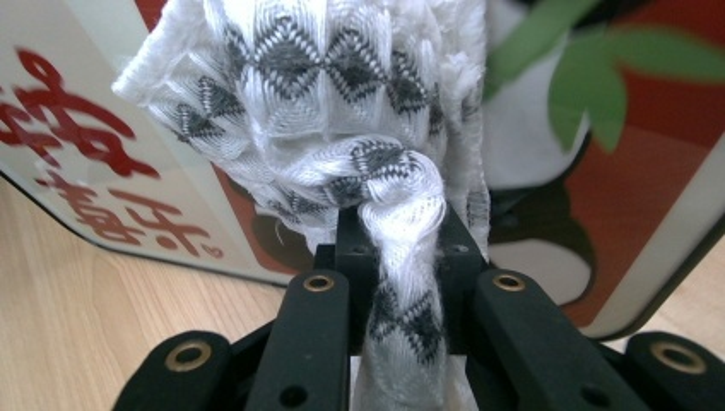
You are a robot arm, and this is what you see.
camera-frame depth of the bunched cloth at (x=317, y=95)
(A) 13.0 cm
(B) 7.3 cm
B
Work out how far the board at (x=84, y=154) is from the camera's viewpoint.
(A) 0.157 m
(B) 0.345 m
A
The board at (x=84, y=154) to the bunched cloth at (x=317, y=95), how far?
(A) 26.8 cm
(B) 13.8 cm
B
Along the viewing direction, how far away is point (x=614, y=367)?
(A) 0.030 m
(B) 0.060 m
B
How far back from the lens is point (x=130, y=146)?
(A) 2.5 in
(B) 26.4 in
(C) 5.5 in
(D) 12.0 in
C
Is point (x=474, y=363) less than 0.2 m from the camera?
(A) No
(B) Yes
B
